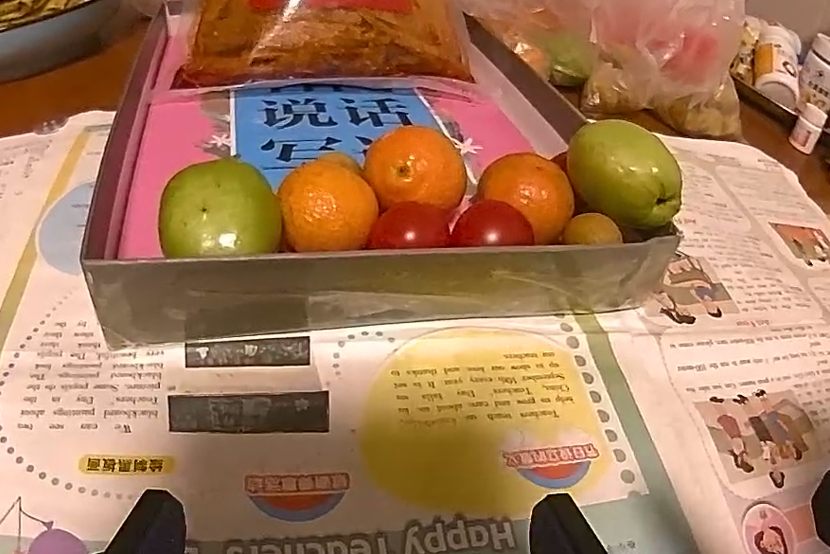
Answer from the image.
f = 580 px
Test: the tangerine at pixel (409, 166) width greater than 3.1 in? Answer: No.
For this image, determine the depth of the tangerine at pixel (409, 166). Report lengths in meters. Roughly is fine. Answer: 0.21 m.
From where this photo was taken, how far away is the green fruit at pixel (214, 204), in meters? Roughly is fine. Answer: 0.18 m.
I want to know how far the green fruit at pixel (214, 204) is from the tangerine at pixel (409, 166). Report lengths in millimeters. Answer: 76 mm.
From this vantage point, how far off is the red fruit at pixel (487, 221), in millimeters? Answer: 204 mm.
